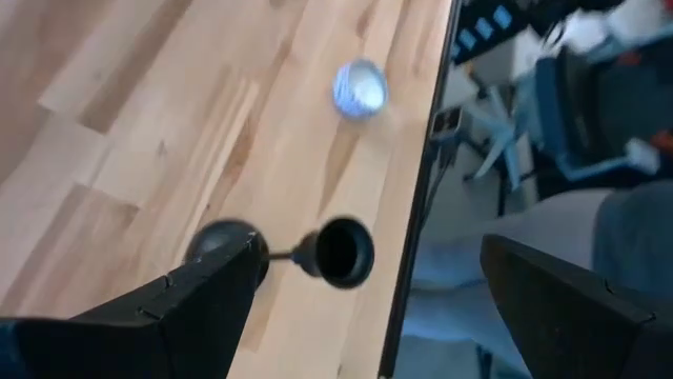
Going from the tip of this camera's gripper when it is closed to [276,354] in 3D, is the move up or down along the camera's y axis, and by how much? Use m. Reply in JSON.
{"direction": "down", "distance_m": 0.128}

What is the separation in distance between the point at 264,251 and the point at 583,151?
182.6cm

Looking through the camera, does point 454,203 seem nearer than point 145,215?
No

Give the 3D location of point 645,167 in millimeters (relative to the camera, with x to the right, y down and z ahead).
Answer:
(1290, -104, 1418)

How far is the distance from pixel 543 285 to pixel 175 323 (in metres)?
0.078

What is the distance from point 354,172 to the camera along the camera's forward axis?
15.62 inches

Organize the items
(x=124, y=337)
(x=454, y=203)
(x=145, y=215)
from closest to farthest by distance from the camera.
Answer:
(x=124, y=337)
(x=145, y=215)
(x=454, y=203)

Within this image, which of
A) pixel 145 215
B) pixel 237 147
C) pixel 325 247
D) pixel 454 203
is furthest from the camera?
pixel 454 203

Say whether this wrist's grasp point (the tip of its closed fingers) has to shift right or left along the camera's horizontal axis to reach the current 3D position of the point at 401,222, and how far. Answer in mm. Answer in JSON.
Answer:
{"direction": "right", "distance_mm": 68}

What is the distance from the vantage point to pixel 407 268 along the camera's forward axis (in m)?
0.420

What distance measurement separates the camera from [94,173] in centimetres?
25.0

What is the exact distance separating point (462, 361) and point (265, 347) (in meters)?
1.636

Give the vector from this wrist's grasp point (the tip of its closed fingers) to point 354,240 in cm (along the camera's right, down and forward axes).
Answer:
(-0.2, 0.4, 5.4)

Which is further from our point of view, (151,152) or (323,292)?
(323,292)

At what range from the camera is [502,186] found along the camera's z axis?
228.3cm

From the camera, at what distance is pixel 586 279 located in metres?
0.072

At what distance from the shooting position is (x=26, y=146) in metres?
0.230

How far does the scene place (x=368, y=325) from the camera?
373 mm

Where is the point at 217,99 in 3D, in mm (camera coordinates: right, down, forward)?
(-112, -86, 314)

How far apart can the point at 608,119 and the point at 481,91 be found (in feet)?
2.713

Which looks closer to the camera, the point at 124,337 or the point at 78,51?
the point at 124,337

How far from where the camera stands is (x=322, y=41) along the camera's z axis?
0.400 m

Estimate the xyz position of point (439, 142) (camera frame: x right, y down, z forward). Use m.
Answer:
(0.136, -0.068, 0.460)

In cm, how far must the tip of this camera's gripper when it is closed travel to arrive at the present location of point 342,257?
6.0

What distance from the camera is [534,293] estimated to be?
0.261 ft

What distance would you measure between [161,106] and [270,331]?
0.218 m

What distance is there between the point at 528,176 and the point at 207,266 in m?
2.639
